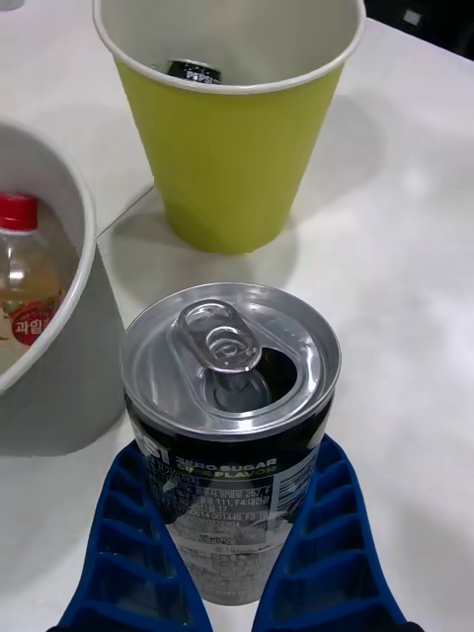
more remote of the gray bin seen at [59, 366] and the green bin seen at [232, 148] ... the green bin
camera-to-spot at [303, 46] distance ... 37 cm
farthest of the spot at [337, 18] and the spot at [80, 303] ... the spot at [337, 18]
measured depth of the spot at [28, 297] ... 29 cm
